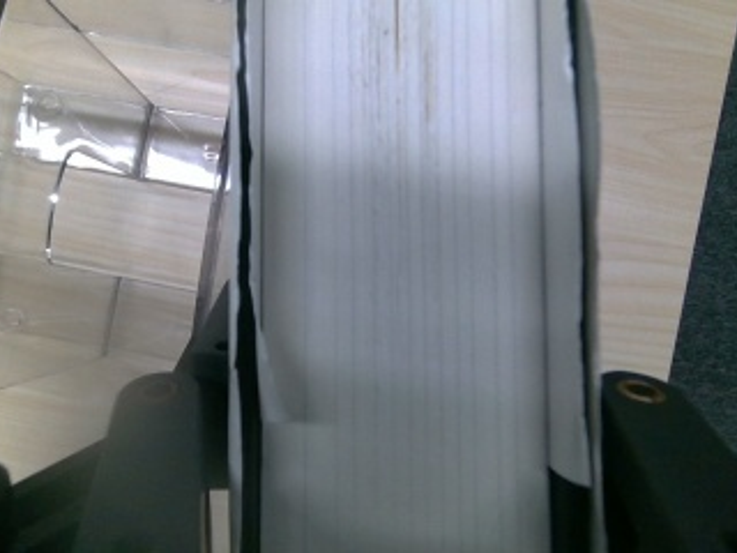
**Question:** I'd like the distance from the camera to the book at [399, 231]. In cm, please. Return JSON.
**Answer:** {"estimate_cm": 7}

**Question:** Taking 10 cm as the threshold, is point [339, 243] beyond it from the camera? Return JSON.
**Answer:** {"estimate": false}

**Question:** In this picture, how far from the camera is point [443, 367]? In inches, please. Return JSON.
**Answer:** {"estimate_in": 3}

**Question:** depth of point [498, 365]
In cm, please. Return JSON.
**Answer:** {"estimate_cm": 7}

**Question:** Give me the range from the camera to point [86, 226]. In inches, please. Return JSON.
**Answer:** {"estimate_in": 10}

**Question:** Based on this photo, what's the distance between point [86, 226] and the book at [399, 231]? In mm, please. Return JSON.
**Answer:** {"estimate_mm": 257}

